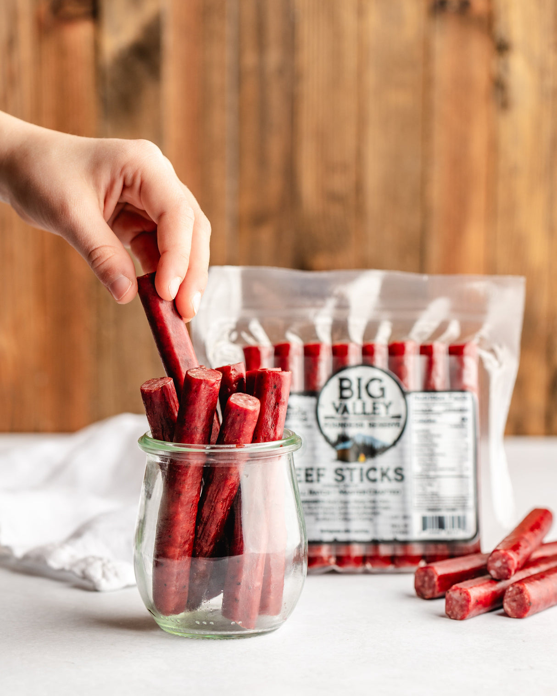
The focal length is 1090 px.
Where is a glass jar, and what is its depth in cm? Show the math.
Position in the image: (220, 537)
Edges: (218, 636), (222, 445)
Size in pixels = sqrt((222 - 218)^2 + (636 - 445)^2) = 191 px
Physical size: about 7.7 cm
Depth = focal length * physical size / size in pixels = 1090 * 7.7 / 191 = 43.9 cm
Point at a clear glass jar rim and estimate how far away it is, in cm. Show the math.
Position in the image: (220, 449)
Edges: (140, 447), (300, 445)
Size in pixels = sqrt((300 - 140)^2 + (447 - 445)^2) = 160 px
Physical size: about 6.5 cm
Depth = focal length * physical size / size in pixels = 1090 * 6.5 / 160 = 44.3 cm
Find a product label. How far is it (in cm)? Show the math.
Position in the image: (385, 460)
Edges: (286, 421), (476, 496)
Size in pixels = sqrt((476 - 286)^2 + (496 - 421)^2) = 204 px
Physical size: about 10.3 cm
Depth = focal length * physical size / size in pixels = 1090 * 10.3 / 204 = 55.0 cm
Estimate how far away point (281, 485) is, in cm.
45.3
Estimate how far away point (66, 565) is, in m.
0.530
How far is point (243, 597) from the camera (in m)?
0.438
